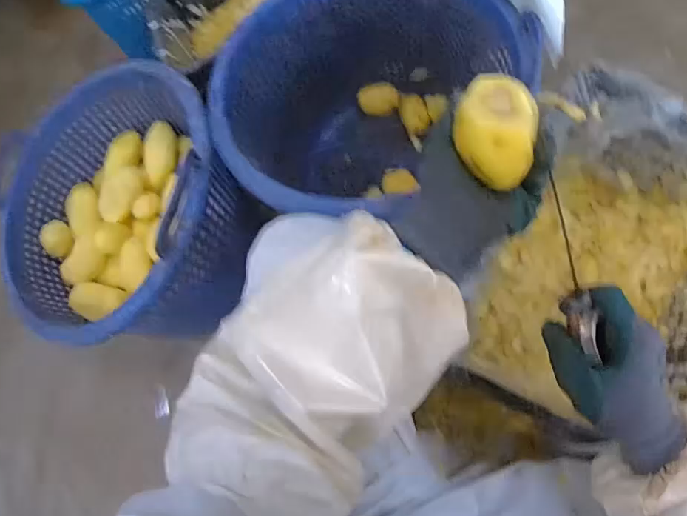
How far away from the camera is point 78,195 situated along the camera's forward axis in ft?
2.456

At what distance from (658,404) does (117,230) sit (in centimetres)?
77.5

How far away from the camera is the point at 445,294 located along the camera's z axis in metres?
0.293

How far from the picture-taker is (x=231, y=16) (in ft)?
3.021

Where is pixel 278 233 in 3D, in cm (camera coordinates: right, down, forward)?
(-5.7, -2.1, 39.7)

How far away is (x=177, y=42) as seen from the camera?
2.660 feet

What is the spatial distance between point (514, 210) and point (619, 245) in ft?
1.561

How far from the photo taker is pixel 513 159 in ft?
0.963

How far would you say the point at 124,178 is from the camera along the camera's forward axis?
2.392 feet

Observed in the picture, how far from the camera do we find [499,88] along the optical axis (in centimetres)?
32.3

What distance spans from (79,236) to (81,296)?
0.102 metres

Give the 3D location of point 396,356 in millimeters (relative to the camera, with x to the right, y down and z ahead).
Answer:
(37, 72, 324)

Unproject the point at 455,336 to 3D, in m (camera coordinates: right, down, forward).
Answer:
(0.077, 0.057, 0.311)

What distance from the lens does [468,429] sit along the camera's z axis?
2.117 ft

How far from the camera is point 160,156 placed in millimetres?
758
